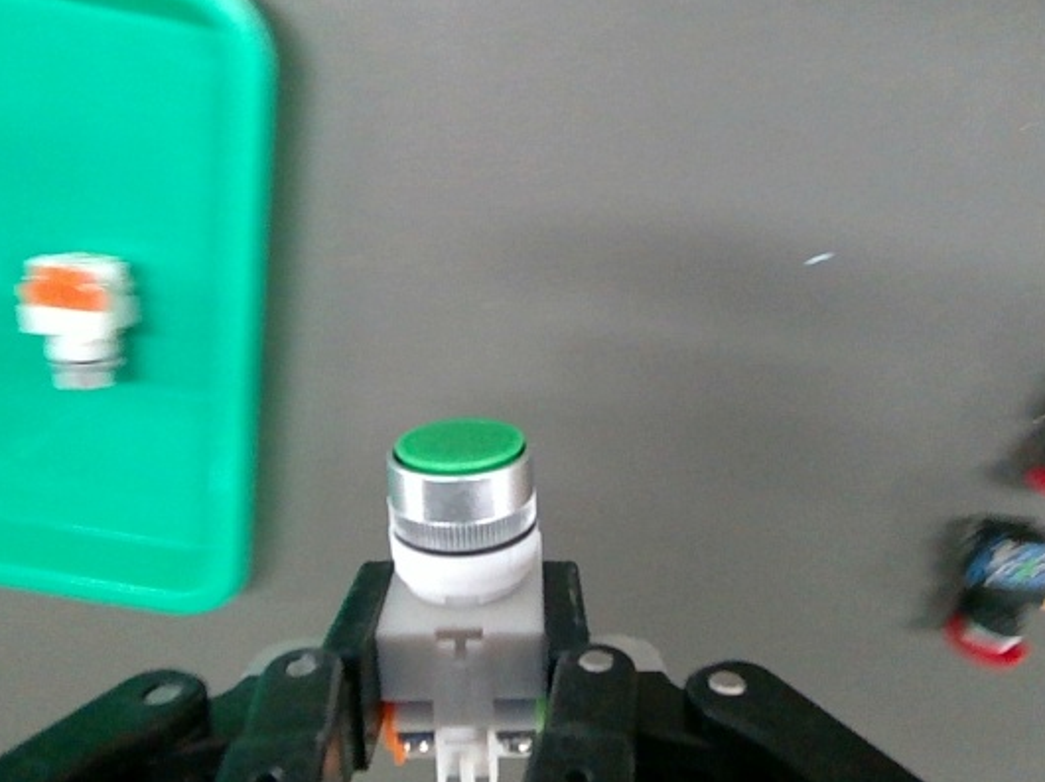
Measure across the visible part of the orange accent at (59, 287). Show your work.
Actual size ≈ 3.8 cm
Edge pixels: (23, 284), (105, 292)
Size in pixels = sqrt((105 - 23)^2 + (292 - 284)^2) = 82 px
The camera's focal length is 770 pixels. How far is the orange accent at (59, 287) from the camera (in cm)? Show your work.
Depth = focal length * actual size / size in pixels = 770 * 3.8 / 82 = 35.7 cm
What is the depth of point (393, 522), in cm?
14.0
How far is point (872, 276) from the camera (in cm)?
37.1
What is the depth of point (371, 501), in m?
0.425
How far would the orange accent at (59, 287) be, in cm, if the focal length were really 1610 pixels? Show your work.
Depth = focal length * actual size / size in pixels = 1610 * 3.8 / 82 = 74.6 cm
